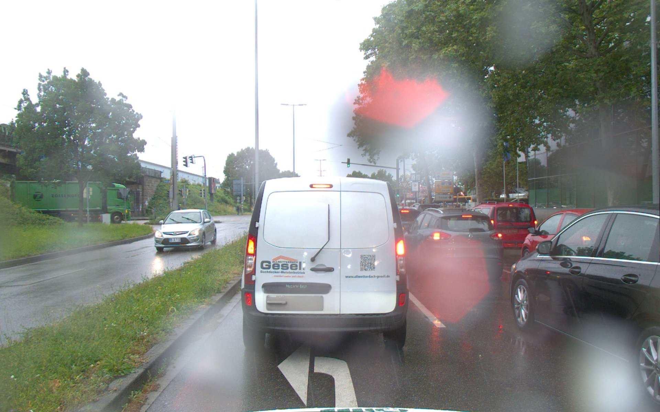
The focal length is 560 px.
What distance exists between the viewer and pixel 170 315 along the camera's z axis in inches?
267

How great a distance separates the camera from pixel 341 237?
5466 mm

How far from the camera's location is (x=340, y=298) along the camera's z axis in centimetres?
544

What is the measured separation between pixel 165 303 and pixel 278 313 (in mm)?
2486

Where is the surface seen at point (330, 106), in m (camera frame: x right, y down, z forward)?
(-0.05, -0.90, 5.47)

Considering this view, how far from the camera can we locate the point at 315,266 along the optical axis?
214 inches

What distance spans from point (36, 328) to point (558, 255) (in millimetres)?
6075

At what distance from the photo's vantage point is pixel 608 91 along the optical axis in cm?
1849

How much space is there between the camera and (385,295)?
17.9 ft

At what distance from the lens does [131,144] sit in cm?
3338

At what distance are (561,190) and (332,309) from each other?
137ft

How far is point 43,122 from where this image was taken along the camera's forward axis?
30.4 m

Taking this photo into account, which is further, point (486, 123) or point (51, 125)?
point (51, 125)

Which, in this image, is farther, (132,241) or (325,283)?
(132,241)

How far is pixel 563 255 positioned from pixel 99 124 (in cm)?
2881

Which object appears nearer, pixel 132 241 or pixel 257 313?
pixel 257 313

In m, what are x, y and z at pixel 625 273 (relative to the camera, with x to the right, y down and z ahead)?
(2.50, 0.58, 4.78)

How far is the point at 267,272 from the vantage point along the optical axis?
5.45 metres

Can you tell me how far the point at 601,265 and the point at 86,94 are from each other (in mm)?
31077

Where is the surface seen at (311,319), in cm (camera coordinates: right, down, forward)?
(-23, 108, 537)

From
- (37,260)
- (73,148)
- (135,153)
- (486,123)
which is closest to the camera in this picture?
(37,260)

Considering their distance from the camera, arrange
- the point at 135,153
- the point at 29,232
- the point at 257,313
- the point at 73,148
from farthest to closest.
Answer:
the point at 73,148, the point at 135,153, the point at 29,232, the point at 257,313

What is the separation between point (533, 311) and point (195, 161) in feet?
179
